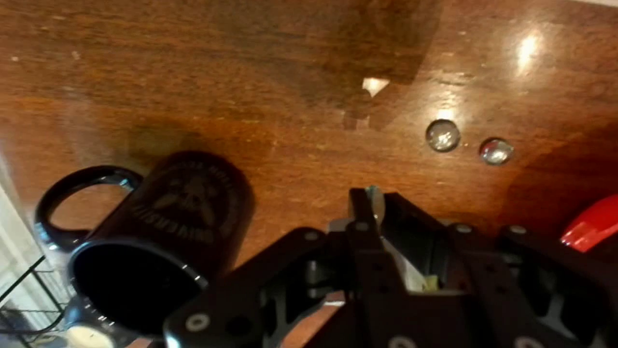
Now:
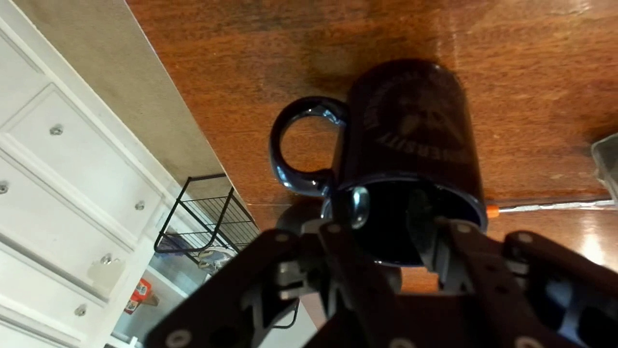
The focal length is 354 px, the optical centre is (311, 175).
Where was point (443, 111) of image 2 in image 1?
[205, 197]
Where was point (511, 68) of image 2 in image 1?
[283, 175]
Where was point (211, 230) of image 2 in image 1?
[62, 309]
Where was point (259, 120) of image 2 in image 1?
hidden
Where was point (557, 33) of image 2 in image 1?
[311, 154]
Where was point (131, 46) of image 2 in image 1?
hidden
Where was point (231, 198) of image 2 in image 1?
hidden
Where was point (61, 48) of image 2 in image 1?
out of view
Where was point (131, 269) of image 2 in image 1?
out of view
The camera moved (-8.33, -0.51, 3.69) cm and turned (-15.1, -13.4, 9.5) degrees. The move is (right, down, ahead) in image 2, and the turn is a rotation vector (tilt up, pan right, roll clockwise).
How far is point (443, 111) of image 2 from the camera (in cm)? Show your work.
In image 1: (205, 197)
Lens distortion: small
Corrected for the turn = (205, 197) rotated by (15.1, 13.4, -9.5) degrees = (287, 114)
Shift in x = 287 - 443 = -156 px
Pixels from centre = 287 - 311 = -24 px
Depth = (focal length × move right - pixels from centre × move ahead) / shift = (354 × (-8.33) - (-24) × 3.69) / (-156) = (-2948.82 - (-88.56)) / (-156) = -2860.26 / (-156) = 18.3 cm
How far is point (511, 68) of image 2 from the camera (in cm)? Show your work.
In image 1: (283, 175)
Lens distortion: small
Corrected for the turn = (283, 175) rotated by (15.1, 13.4, -9.5) degrees = (359, 77)
Shift in x = 359 - 511 = -152 px
Pixels from centre = 359 - 311 = 48 px
Depth = (focal length × move right - pixels from centre × move ahead) / shift = (354 × (-8.33) - 48 × 3.69) / (-152) = (-2948.82 - 177.12) / (-152) = -3125.94 / (-152) = 20.6 cm
